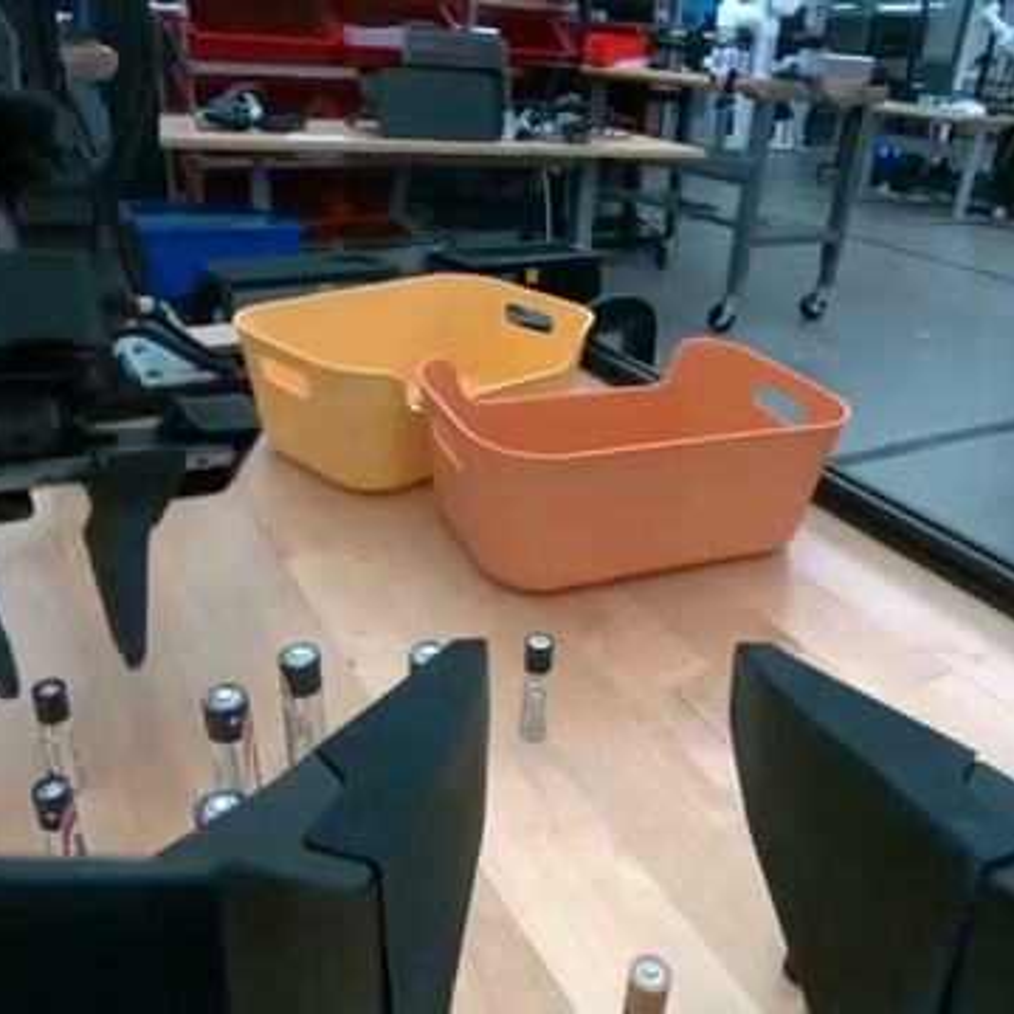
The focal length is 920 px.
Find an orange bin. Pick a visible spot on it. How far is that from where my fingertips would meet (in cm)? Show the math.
Where the fingertips would meet: pixel (619, 669), depth ≈ 10.9 cm
Orange bin: pixel (632, 480), depth ≈ 42.0 cm
Ahead = object depth - fingertip depth = 42.0 - 10.9 = 31.1 cm
Right of the fingertips ≈ 3.6 cm
Down from the fingertips ≈ -3.3 cm
Total distance = √(ahead² + right² + down²) = √(31.1² + 3.6² + (-3.3)²) = 31.5 cm
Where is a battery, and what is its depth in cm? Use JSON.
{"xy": [226, 702], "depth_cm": 28.4}
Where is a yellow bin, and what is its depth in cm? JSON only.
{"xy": [364, 342], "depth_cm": 61.8}
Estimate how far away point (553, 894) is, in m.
0.287
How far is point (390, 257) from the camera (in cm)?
296.2
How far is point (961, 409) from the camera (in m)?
3.203
